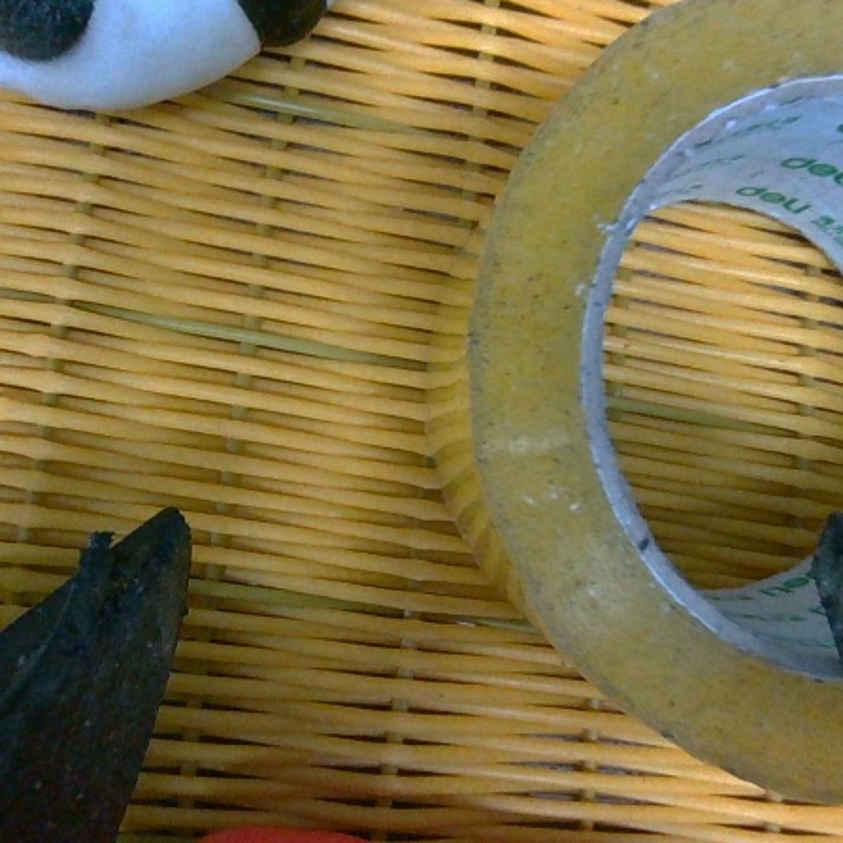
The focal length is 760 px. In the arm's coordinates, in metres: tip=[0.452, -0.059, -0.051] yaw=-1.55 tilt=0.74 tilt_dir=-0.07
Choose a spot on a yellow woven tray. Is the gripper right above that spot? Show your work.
Yellow woven tray: at (102, 319)
Spot straight below the gripper: (503, 538)
Gap right in the image ≈ -0.065 m
Gap up in the image ≈ 0.037 m
Image right, in the arm's axes = (cos(yaw), sin(yaw)) = (cos(-1.55), sin(-1.55)) = (0.021, -1.000)
Image up, in the arm's axes = (-sin(yaw), cos(yaw)) = (1.000, 0.021)
Move = gap right · image right + gap up · image up = -0.065 · (0.021, -1.000) + 0.037 · (1.000, 0.021) = (0.036, 0.066) m
Goal = tip + move = (0.452, -0.059) + (0.036, 0.066) = (0.488, 0.007) m
Distance to move = √(0.036² + 0.066²) = 0.075 m
Lined up (within 0.02 m)? 0.075 ≥ 0.02, so no
